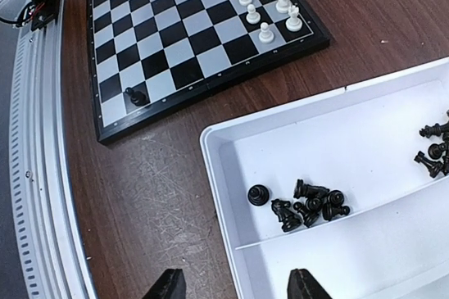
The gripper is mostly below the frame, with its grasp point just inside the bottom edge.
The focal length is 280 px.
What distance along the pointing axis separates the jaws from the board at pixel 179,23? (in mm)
That'd be 285 millimetres.
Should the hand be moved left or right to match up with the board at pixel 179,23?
For the board at pixel 179,23, it's left.
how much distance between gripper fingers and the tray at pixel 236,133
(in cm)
The tray at pixel 236,133 is 17.2 centimetres away.
